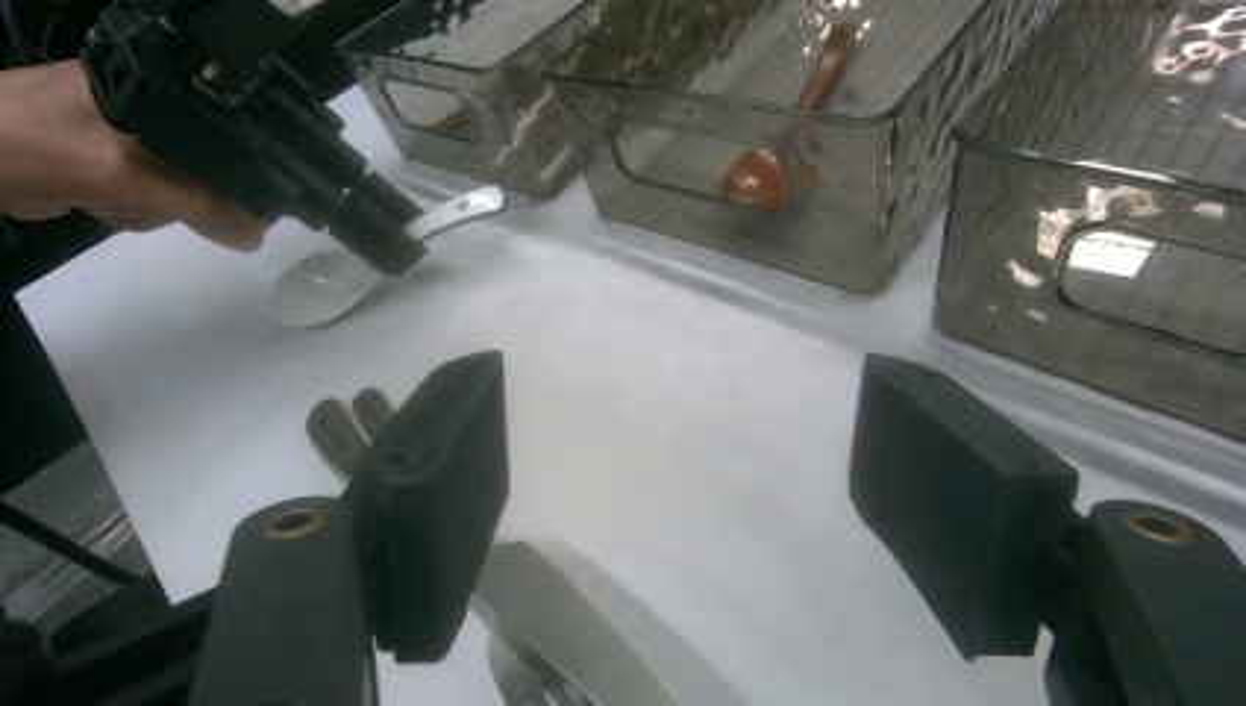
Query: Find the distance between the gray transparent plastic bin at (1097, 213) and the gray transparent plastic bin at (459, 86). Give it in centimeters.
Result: 26.9 cm
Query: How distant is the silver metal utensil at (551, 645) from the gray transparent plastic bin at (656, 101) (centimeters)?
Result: 18.7 cm
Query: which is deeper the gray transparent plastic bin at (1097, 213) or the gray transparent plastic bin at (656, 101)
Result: The gray transparent plastic bin at (656, 101)
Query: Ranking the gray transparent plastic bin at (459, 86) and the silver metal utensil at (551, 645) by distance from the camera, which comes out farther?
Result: The gray transparent plastic bin
